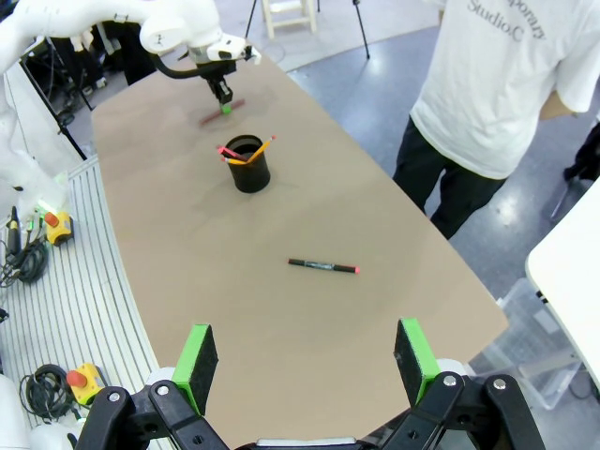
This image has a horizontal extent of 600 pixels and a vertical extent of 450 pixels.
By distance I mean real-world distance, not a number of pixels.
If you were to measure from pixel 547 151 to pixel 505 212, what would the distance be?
74.5 cm

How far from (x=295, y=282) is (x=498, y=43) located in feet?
2.114

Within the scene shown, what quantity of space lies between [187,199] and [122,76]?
2.762 metres

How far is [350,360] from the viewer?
54.7cm

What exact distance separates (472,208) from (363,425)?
81.0 cm

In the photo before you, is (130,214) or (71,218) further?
(71,218)

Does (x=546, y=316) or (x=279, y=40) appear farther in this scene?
(x=279, y=40)

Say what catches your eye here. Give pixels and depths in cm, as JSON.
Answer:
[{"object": "holder", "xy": [249, 165], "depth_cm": 65.9}, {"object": "black pen", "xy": [322, 266], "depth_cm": 62.8}]

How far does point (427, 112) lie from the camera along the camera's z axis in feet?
2.791

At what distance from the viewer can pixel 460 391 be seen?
0.284 feet

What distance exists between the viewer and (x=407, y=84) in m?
2.241

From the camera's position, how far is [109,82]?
2.640m

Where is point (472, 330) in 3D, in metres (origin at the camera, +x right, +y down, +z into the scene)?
(0.314, 0.178, 0.546)

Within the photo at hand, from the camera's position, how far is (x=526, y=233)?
160.3 cm

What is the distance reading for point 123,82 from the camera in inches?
101.81

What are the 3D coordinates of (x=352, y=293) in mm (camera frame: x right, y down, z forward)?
(96, 111, 605)

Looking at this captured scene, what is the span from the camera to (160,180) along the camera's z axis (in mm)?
776

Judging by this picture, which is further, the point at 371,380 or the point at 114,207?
the point at 114,207
